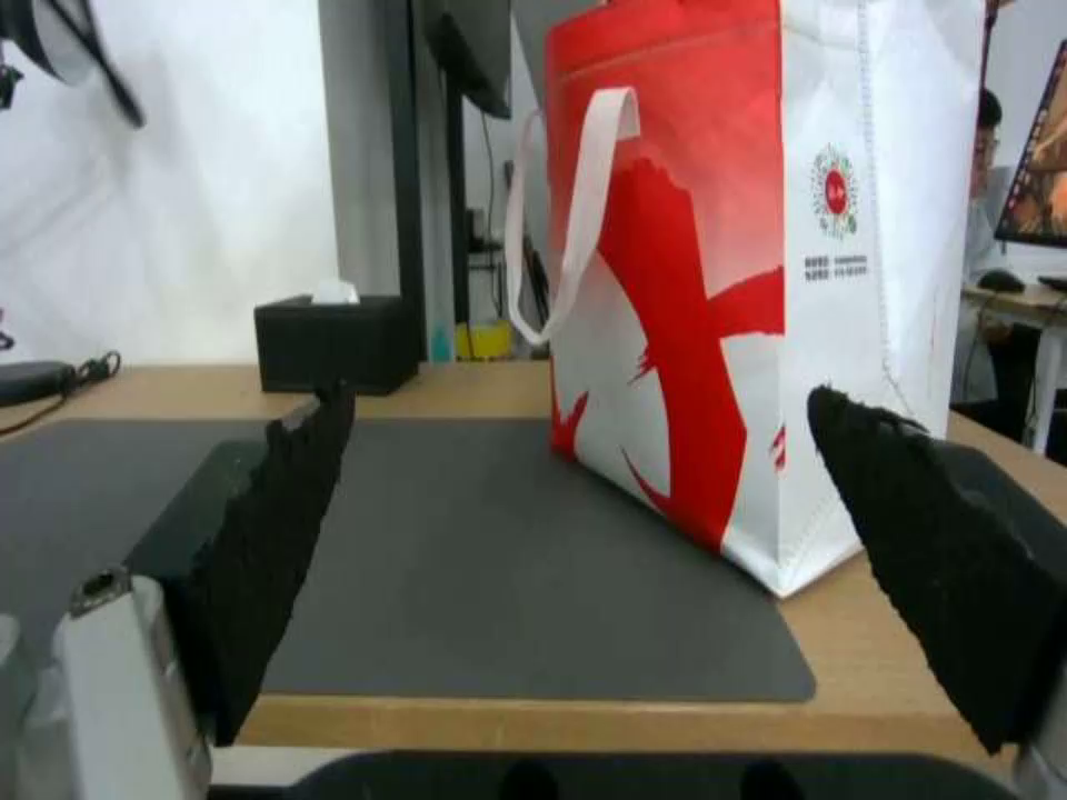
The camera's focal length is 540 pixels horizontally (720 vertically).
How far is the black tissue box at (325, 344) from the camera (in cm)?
76.0
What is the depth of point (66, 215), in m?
0.931
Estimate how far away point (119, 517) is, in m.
0.472
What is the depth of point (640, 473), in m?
0.422
